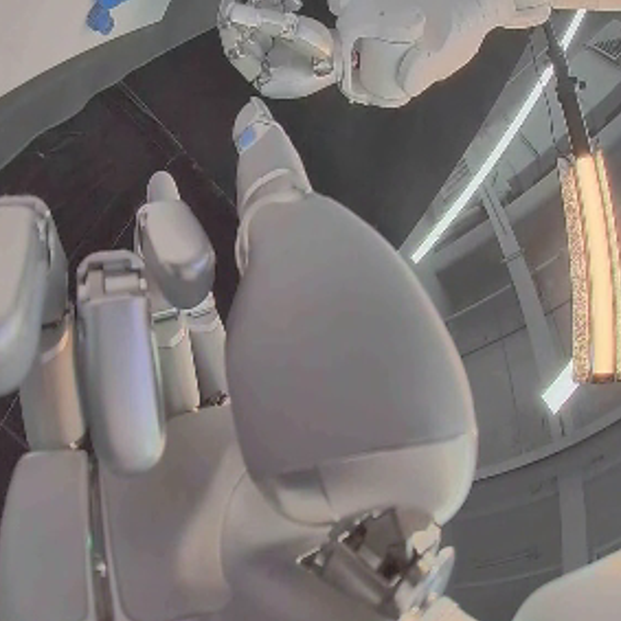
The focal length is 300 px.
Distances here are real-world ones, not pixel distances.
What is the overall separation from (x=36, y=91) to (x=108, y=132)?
53.5 cm

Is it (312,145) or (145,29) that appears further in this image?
(312,145)

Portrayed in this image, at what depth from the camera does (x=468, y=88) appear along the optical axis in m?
1.108

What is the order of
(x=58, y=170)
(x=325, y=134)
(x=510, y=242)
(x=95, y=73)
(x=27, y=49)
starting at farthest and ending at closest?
(x=510, y=242) → (x=325, y=134) → (x=58, y=170) → (x=95, y=73) → (x=27, y=49)

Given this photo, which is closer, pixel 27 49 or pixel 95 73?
pixel 27 49

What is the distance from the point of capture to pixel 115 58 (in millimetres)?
255

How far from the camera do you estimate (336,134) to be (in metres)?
1.080

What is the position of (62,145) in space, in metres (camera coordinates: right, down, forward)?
(-0.569, -0.283, 0.475)

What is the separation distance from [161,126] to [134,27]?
0.529m

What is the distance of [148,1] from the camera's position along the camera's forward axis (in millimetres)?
226

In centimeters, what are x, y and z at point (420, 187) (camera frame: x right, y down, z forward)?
(52.0, -42.8, 128.8)

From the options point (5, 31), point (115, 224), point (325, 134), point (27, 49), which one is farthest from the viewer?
point (325, 134)

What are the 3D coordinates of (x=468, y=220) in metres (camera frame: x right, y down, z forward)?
(1.742, -0.694, 2.979)

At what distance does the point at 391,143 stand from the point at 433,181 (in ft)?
0.915

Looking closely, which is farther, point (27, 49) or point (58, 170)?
point (58, 170)

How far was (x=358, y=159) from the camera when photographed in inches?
45.48

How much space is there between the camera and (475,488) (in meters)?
1.520

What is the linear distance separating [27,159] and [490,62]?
5.756 ft

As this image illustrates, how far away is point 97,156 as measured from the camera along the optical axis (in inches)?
22.25

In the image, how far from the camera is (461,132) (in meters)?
1.201

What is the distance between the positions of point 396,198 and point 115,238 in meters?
1.134

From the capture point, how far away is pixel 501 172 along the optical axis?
2.883m

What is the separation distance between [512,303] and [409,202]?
1.835 m
